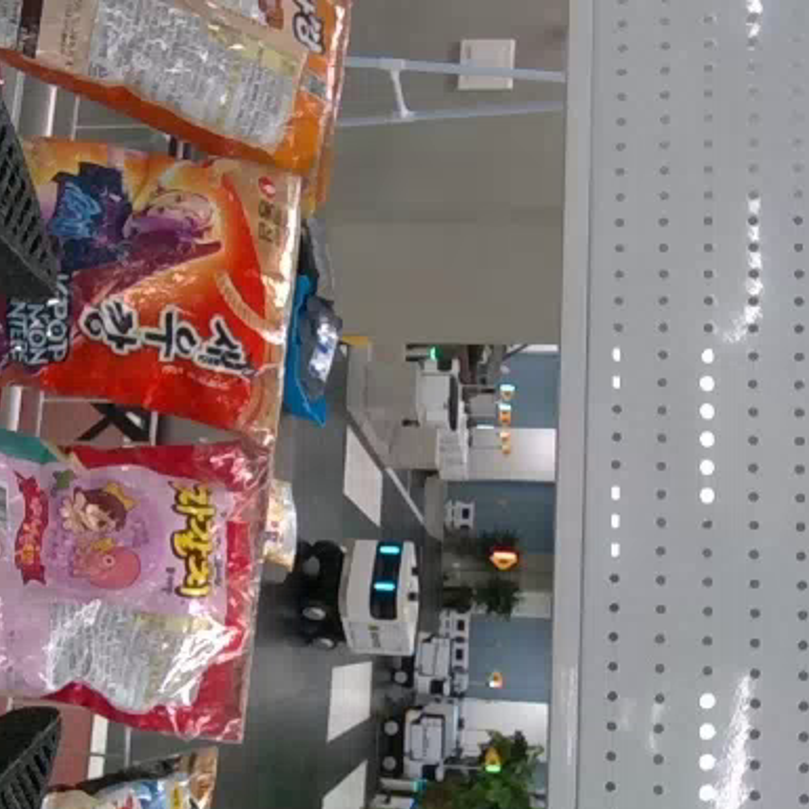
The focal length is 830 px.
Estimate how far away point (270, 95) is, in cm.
48.3
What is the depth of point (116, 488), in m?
0.43
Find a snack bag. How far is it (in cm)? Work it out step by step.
Position in the image: (162, 320)
Edges: (88, 396), (118, 150)
Size in pixels = √((118 − 88)² + (396 − 150)²) = 248 px
Real size ≈ 14.2 cm
Distance from the camera = focal length × real size ÷ size in pixels = 830 × 14.2 ÷ 248 = 47.5 cm
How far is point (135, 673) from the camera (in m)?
0.42
